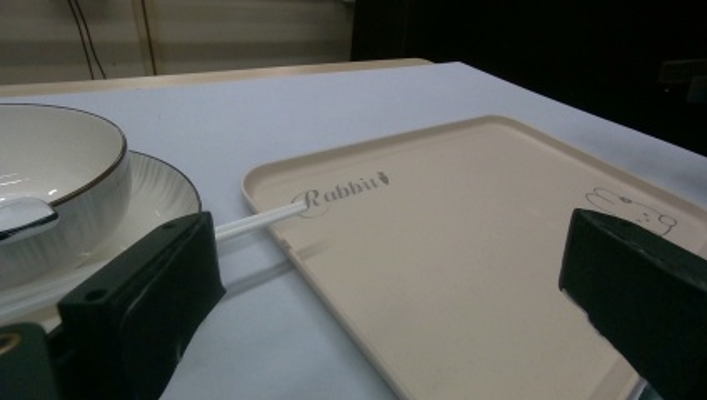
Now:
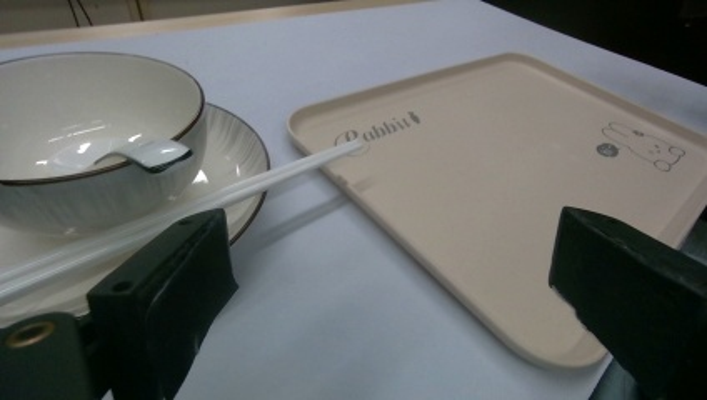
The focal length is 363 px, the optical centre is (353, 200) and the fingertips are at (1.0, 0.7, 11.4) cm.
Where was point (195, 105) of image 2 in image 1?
[115, 154]
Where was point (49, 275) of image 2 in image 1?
out of view
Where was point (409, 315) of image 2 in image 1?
out of view
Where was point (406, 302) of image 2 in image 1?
[335, 395]
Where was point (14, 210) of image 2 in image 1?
out of view
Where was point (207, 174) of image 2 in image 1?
[128, 229]
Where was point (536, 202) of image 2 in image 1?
[505, 273]
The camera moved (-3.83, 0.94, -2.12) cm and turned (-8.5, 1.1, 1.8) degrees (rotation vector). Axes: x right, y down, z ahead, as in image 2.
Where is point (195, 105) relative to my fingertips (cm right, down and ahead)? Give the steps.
In image 1: (115, 154)
Lens distortion: small
With the camera's turn undone = (115, 154) rotated by (8.5, -1.1, -1.8) degrees = (95, 105)
Shift in x = 95 - 195 = -100 px
Pixels from centre = 95 - 353 = -258 px
Depth = (focal length * move right - pixels from centre * move ahead) / shift = (363 * (-3.83) - (-258) * (-2.12)) / (-100) = (-1390.29 - 546.96) / (-100) = -1937.25 / (-100) = 19.4 cm
Right of the camera = (x - centre x) * depth / focal length = (195 - 353) * 19.4 / 363 = -8.4 cm
Down from the camera = (y - centre y) * depth / focal length = (105 - 200) * 19.4 / 363 = -5.1 cm
From the fingertips = (right, down, depth) - fingertips = (-8.4, -5.1, 19.4) - (1.0, 0.7, 11.4) = (-9.4, -5.8, 8.0) cm
If I closed now, would that point be between the fingertips? no
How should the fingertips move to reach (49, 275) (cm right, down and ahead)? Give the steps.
In image 1: out of view, so can't triangulate
Depth ≈ 15.1 cm
Right of the camera ≈ -12.8 cm
Down from the camera ≈ 3.2 cm
From the fingertips = (right, down, depth) - fingertips = (-12.8, 3.2, 15.1) - (1.0, 0.7, 11.4) = (-13.8, 2.5, 3.7) cm
If I closed now, would that point be between the fingertips? no
